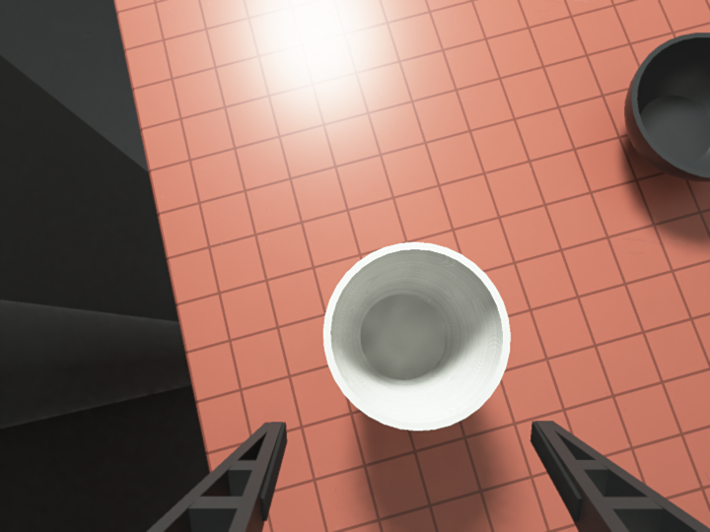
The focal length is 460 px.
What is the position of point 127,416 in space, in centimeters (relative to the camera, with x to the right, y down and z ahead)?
(-26.8, 17.7, 54.6)

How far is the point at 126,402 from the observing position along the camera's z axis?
1.809ft

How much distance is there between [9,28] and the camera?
1.296 meters

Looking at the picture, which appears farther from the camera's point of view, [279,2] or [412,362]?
[279,2]

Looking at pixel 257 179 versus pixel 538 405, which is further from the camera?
pixel 257 179

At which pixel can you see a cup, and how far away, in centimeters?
(416,336), 26.5 centimeters

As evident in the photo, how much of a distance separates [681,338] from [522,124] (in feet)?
0.512

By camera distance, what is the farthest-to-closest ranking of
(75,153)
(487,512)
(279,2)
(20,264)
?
(75,153) > (20,264) > (279,2) > (487,512)

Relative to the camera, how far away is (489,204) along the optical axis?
11.09 inches

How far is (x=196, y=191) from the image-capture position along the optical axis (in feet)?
0.944

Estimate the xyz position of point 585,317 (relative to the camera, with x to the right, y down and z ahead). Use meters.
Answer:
(0.134, 0.030, 0.269)

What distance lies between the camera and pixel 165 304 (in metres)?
0.739

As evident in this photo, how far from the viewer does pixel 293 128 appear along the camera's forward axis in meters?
0.293

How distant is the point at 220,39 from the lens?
0.305 metres

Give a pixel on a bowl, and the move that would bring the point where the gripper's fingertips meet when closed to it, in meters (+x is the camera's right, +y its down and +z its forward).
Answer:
(673, 107), offset (0.182, -0.141, 0.163)

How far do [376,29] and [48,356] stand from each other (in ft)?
1.025

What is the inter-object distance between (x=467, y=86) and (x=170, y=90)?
0.192 m

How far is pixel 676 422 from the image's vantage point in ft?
0.846

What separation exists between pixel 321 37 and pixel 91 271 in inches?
16.30
